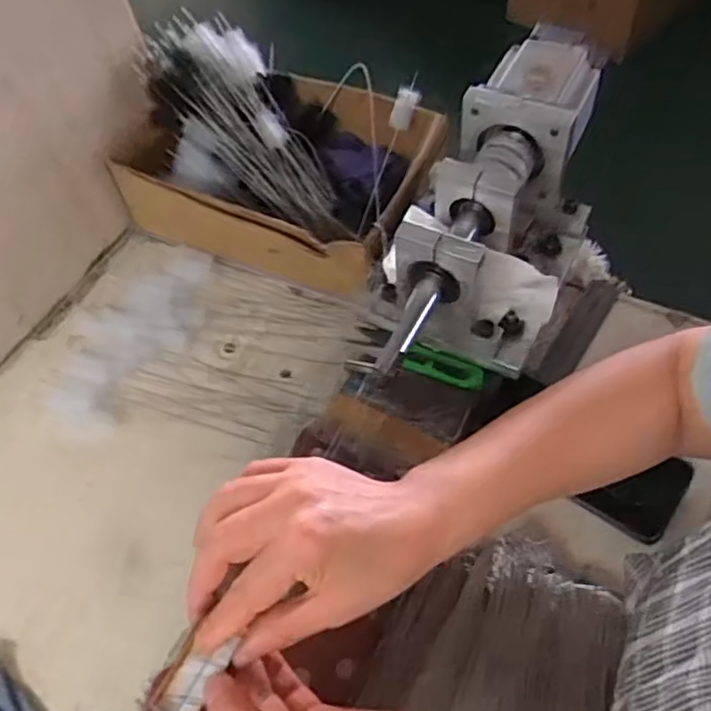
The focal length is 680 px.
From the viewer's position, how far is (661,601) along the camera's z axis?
0.33 metres

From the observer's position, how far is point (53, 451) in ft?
1.93

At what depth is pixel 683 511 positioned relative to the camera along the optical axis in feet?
1.70

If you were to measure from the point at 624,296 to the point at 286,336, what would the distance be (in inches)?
12.43

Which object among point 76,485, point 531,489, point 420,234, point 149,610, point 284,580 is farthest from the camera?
point 76,485

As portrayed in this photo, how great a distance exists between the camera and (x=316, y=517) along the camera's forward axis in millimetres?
322

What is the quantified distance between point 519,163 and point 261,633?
376mm

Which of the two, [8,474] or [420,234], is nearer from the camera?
[420,234]

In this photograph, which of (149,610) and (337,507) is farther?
(149,610)

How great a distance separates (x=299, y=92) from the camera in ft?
2.32

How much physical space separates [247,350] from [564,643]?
35.9 cm

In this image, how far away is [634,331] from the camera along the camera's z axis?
0.61 meters

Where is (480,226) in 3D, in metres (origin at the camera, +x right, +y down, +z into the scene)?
(0.093, -0.097, 0.508)

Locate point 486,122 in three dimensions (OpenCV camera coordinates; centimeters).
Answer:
(10.2, -18.2, 52.8)

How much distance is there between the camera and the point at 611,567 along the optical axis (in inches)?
19.58

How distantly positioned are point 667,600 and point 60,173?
1.940ft

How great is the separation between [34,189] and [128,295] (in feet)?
0.40

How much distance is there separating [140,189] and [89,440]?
236 millimetres

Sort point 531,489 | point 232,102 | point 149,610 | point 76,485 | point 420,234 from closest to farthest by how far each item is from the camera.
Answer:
point 531,489 → point 420,234 → point 149,610 → point 76,485 → point 232,102

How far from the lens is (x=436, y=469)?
37.3 centimetres

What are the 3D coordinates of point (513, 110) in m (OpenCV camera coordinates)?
(0.119, -0.185, 0.512)

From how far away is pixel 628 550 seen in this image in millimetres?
499

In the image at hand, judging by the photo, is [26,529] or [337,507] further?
[26,529]
